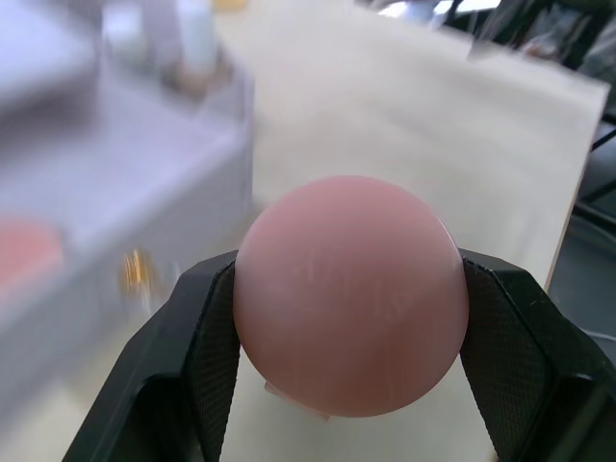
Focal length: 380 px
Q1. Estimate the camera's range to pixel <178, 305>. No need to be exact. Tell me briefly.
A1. Pixel <178, 305> has a depth from the camera of 7cm.

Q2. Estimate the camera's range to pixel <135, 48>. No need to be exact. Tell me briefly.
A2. Measured from the camera, pixel <135, 48> is 23cm away.

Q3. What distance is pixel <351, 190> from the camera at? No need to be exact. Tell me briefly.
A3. In this image, the depth of pixel <351, 190> is roughly 9cm.

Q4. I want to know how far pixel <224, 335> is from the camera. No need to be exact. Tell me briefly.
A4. The distance from the camera to pixel <224, 335> is 8cm.

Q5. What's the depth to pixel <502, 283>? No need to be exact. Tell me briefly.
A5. Looking through the camera, pixel <502, 283> is about 7cm away.

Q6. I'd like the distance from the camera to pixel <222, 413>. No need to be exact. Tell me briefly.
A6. Looking through the camera, pixel <222, 413> is about 7cm away.

